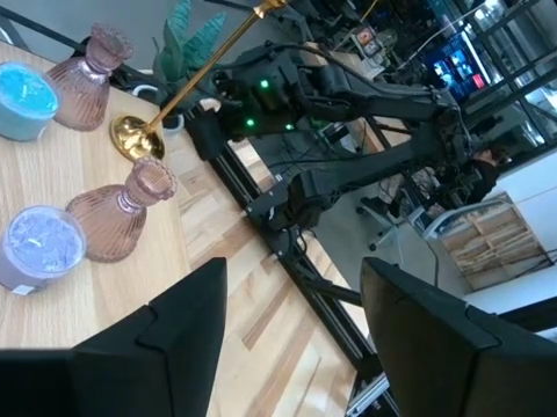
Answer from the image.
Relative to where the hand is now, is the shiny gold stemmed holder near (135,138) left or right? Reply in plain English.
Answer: Easy: left.
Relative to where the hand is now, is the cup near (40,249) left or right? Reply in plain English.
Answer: Easy: left.
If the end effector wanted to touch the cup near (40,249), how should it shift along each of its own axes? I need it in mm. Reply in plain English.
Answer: Move the gripper 163mm to the left, 56mm down and 136mm forward.
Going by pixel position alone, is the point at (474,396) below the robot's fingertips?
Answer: Yes.
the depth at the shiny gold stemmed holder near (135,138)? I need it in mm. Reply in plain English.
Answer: I'd estimate 429mm.
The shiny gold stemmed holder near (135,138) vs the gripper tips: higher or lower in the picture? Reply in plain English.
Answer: In the picture, the shiny gold stemmed holder near (135,138) appears higher than the gripper tips.
